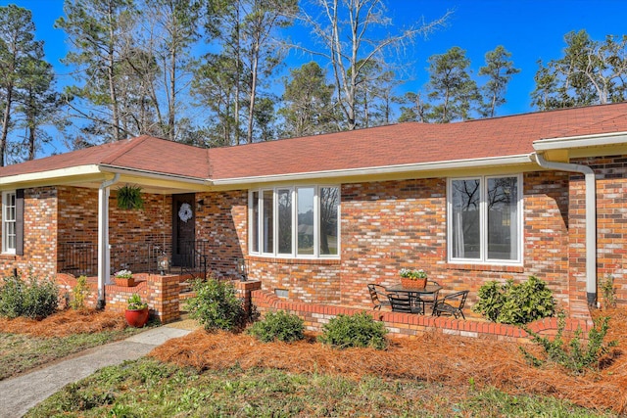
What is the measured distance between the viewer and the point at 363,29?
2270cm

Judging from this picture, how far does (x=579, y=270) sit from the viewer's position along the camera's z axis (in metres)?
6.21

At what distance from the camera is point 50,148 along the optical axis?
97.6 feet

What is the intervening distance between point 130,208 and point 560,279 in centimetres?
1009

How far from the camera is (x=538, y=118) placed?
9844 millimetres

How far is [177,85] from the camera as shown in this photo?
2495 cm

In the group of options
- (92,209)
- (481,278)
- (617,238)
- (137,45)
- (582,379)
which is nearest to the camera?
(582,379)

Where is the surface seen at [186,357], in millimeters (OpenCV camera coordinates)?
(-1776, 2084, 5449)

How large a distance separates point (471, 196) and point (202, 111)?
21.4 m

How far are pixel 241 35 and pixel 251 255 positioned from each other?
756 inches

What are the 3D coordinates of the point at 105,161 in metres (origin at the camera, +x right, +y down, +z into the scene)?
(-4.90, -1.13, 9.17)

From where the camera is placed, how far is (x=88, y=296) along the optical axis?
866 cm

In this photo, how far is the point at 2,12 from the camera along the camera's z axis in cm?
2483

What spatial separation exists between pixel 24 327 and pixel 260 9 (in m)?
22.4

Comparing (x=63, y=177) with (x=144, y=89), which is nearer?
(x=63, y=177)

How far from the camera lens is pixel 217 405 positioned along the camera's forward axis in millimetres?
3957

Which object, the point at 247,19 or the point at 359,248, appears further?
the point at 247,19

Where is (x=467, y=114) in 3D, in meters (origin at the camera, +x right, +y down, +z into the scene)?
(11.42, -7.04, 28.83)

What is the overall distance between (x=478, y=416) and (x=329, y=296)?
5.87 m

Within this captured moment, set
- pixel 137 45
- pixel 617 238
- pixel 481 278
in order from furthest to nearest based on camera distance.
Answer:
pixel 137 45, pixel 481 278, pixel 617 238

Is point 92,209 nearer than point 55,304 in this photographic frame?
No

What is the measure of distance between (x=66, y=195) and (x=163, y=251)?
3298 mm

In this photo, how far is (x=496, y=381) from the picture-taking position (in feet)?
13.9
